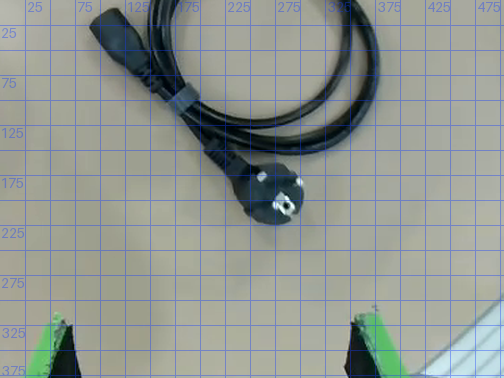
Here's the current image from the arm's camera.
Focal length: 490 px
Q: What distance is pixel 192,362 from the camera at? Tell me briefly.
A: Approximately 12.0 in.
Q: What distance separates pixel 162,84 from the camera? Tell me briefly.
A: 11.7 in from the camera.
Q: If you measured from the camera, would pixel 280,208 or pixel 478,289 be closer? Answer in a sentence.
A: I'd say pixel 280,208.
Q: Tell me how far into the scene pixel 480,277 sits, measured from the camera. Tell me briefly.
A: About 14.0 in.
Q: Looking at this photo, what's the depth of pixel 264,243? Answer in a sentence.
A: I'd estimate 12.5 in.
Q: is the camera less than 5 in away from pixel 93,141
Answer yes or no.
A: No
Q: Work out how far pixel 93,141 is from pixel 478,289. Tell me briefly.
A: Around 12.0 in.
